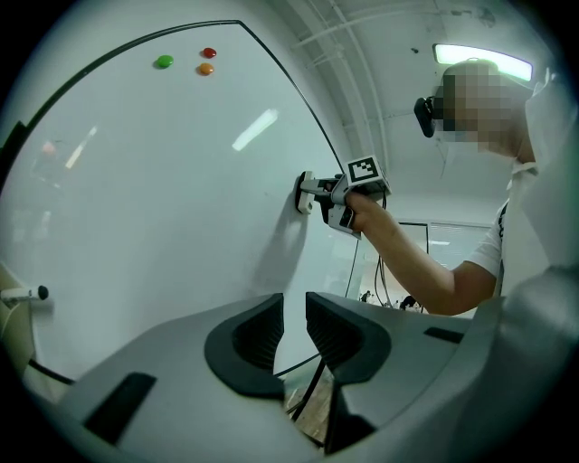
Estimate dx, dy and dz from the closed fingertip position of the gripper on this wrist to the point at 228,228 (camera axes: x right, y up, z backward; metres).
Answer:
(-0.115, 0.054, -0.110)

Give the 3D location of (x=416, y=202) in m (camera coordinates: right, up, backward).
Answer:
(2.065, 0.436, -1.761)

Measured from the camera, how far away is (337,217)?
0.264 m

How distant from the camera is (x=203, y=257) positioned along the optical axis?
187 millimetres

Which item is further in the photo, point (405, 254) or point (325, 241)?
point (325, 241)

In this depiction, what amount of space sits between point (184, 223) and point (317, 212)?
37.0 cm

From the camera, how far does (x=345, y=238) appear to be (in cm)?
67.6

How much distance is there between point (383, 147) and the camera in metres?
1.876

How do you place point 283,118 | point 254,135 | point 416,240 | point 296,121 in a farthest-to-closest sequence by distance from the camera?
point 416,240 → point 296,121 → point 283,118 → point 254,135

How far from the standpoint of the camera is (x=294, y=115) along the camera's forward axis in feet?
1.115

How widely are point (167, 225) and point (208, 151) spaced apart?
130mm

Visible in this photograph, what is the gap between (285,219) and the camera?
1.074ft

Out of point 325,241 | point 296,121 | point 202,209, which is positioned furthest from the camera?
point 325,241

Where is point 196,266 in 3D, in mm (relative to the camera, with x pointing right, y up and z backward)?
(-144, -58, -179)

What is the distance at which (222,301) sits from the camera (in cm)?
20.8

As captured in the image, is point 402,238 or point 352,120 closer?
point 402,238

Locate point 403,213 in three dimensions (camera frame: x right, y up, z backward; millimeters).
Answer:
(1818, 236, -1831)

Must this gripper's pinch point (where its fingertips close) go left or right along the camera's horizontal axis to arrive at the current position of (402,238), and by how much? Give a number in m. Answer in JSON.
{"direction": "right", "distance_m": 0.196}

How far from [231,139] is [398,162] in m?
2.962

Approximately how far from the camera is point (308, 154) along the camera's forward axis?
39.7cm

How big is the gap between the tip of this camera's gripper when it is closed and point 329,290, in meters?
0.529

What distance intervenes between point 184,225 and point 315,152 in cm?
43.6

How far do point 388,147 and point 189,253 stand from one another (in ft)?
9.467

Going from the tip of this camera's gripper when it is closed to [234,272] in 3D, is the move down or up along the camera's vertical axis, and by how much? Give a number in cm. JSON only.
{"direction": "down", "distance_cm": 2.6}

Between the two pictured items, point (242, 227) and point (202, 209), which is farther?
point (242, 227)

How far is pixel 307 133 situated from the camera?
39.0cm

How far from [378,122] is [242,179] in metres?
2.450
